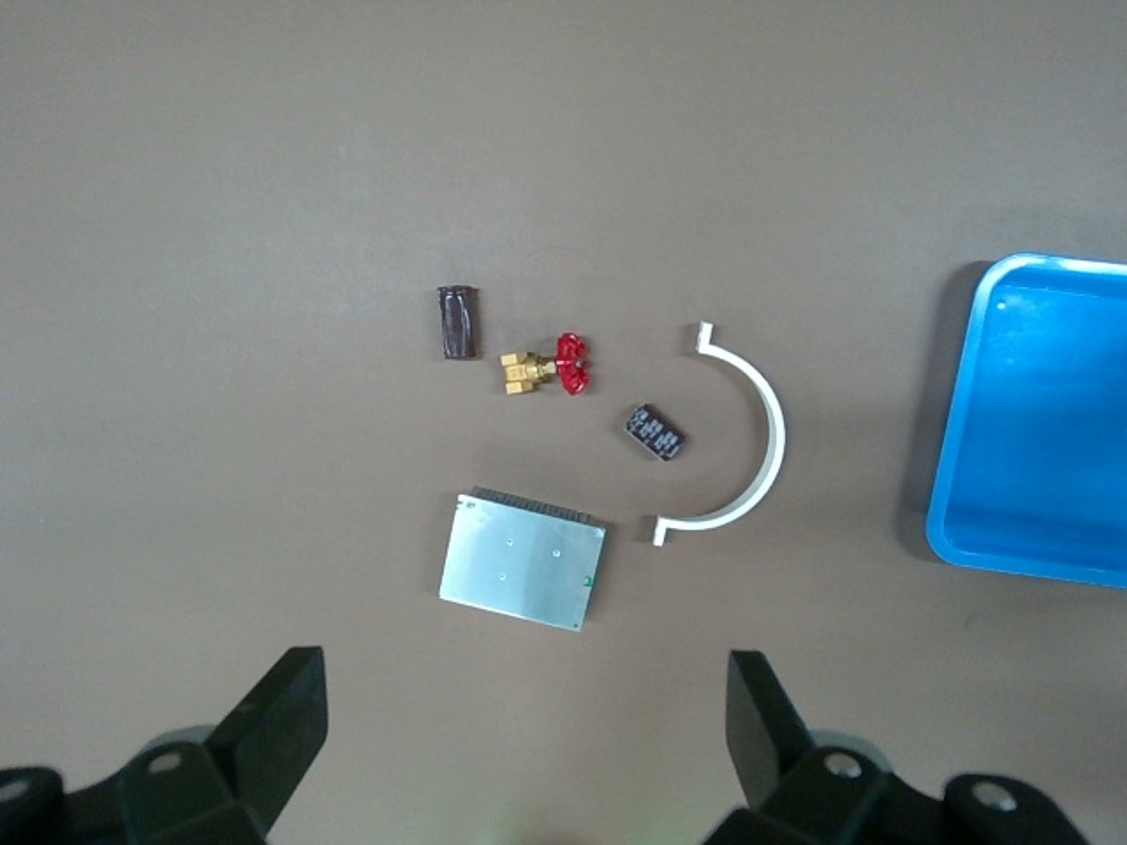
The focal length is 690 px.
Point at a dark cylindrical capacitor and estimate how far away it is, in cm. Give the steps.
Location: (455, 300)
Edge pixels: (456, 285), (459, 357)
Span in pixels = sqrt((459 - 456)**2 + (357 - 285)**2) = 72 px
Real span ~ 6.1 cm
Depth = focal length * real span / span in pixels = 690 * 6.1 / 72 = 58.5 cm
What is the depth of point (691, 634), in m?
0.636
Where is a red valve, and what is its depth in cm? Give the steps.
Location: (573, 361)
Edge pixels: (567, 333), (577, 393)
Span in pixels = sqrt((577 - 567)**2 + (393 - 333)**2) = 61 px
Real span ~ 5.1 cm
Depth = focal length * real span / span in pixels = 690 * 5.1 / 61 = 57.7 cm
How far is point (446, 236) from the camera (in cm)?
59.3
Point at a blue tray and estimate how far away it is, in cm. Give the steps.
Location: (1031, 479)
Edge pixels: (1024, 572), (1065, 258)
Span in pixels = sqrt((1065 - 1024)**2 + (572 - 258)**2) = 317 px
Real span ~ 26.1 cm
Depth = focal length * real span / span in pixels = 690 * 26.1 / 317 = 56.8 cm
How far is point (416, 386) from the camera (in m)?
0.614
